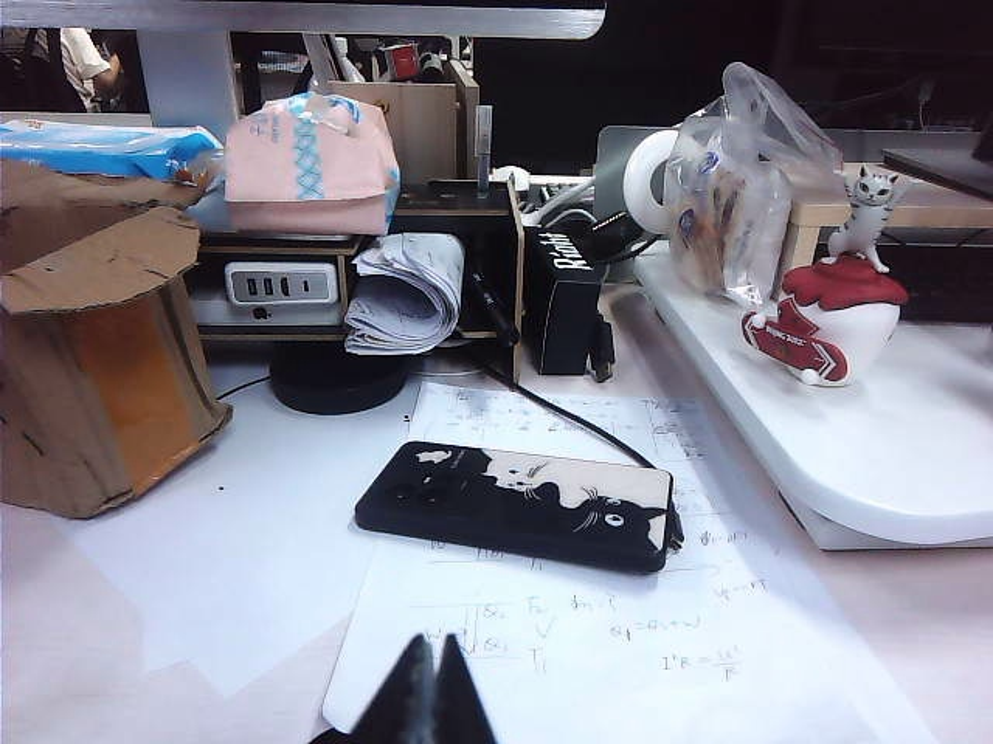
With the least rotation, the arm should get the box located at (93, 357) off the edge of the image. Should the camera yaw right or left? Right.
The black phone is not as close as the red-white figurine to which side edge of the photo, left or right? Right.
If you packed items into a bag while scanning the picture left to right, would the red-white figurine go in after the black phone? Yes.
